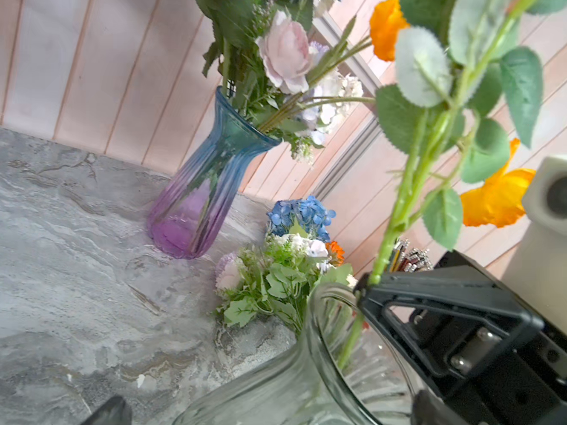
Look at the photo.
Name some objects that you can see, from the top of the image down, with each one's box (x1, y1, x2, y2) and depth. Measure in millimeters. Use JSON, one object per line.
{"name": "pale pink rose", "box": [256, 11, 313, 94], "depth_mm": 258}
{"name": "white flower", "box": [314, 70, 342, 125], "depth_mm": 305}
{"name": "white flower", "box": [340, 75, 363, 97], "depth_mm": 326}
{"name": "clear glass vase", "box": [147, 88, 280, 259], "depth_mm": 397}
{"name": "blue hydrangea flower", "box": [267, 196, 336, 243], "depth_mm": 605}
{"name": "flower bouquet", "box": [216, 197, 357, 336], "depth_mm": 405}
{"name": "white flower", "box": [289, 234, 311, 254], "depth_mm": 409}
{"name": "white flower", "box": [305, 239, 328, 258], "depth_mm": 452}
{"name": "white flower", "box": [216, 257, 244, 291], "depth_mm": 392}

